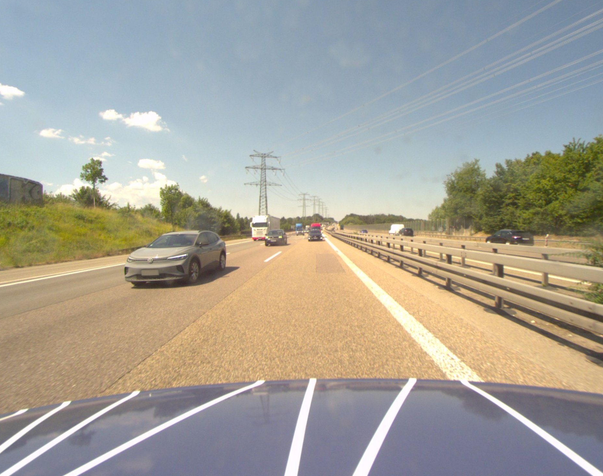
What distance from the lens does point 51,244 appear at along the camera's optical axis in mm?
22093

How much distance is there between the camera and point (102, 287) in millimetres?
9706

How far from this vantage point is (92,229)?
90.7ft

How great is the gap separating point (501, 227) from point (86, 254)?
50.2 metres

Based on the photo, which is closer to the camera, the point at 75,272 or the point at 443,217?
the point at 75,272

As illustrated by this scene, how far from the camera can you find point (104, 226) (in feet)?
95.7

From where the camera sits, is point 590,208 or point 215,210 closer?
point 590,208

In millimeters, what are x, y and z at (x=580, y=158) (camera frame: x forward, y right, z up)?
(32352, 32042, 9134)

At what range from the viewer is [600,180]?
30992 mm

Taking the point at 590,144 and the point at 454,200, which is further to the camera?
the point at 454,200

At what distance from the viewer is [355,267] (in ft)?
39.6

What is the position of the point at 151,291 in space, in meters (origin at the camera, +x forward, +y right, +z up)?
(8.64, -4.26, -1.54)

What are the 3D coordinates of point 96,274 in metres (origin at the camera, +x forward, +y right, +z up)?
(13.10, -8.80, -1.55)

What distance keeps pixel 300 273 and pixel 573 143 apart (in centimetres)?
4309

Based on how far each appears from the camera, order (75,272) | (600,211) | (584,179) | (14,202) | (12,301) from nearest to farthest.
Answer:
(12,301) < (75,272) < (14,202) < (600,211) < (584,179)

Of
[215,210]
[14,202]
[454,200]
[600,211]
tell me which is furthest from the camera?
[215,210]

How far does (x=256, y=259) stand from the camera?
1716 cm

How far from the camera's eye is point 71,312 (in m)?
6.68

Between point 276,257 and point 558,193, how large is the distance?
120ft

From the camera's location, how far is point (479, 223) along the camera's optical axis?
167 ft

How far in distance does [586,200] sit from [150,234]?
47839 millimetres

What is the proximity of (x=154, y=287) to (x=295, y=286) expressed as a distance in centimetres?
428

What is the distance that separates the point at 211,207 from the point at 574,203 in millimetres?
56066
